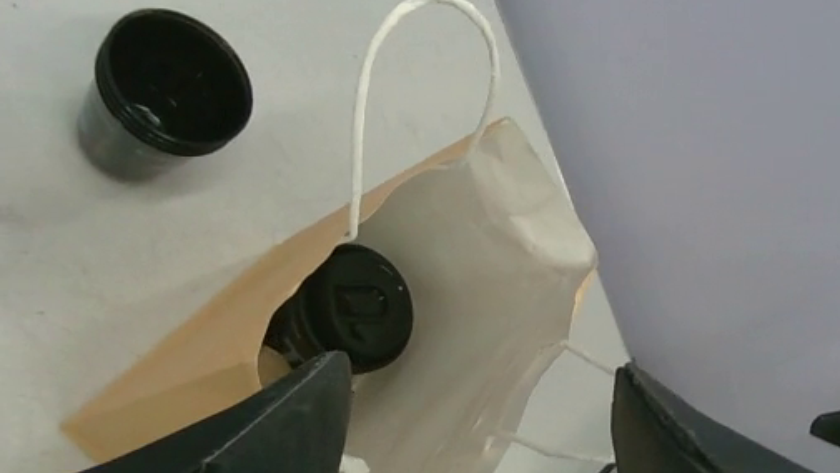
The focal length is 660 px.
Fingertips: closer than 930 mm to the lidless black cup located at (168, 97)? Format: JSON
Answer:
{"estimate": true}
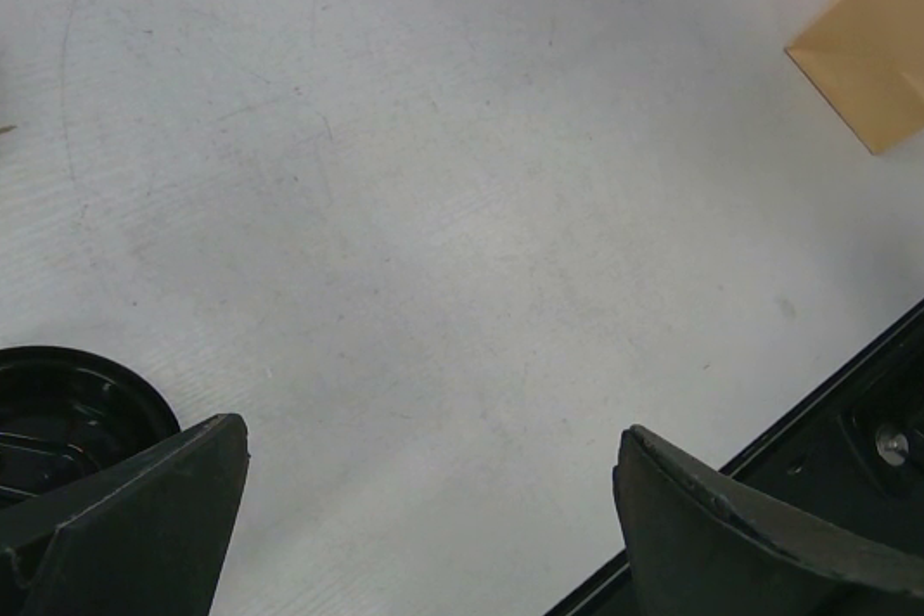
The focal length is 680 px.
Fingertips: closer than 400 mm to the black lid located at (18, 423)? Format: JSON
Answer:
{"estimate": true}
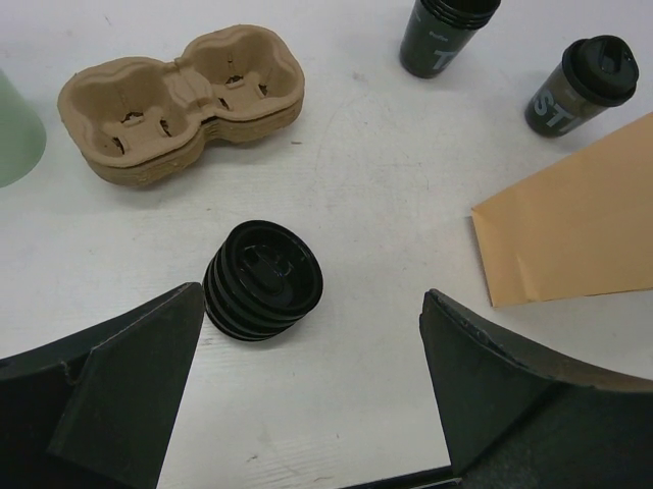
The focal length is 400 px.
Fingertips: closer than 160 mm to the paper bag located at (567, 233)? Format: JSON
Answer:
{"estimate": false}
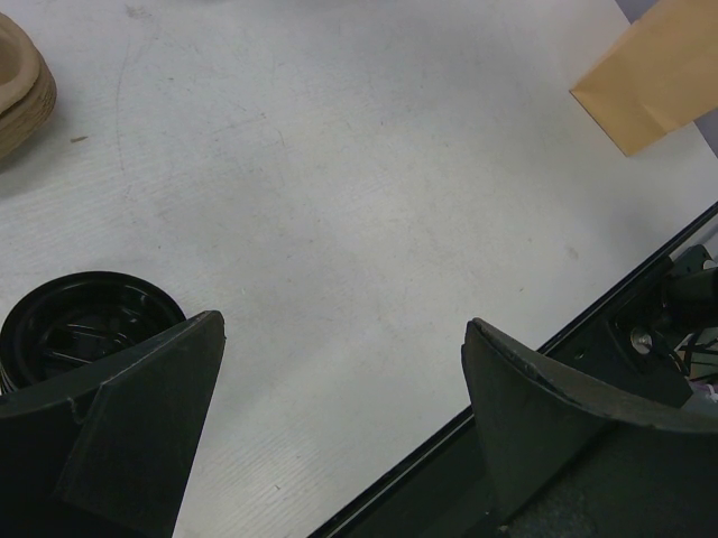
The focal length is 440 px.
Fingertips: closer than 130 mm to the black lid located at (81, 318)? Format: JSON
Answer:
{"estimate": false}
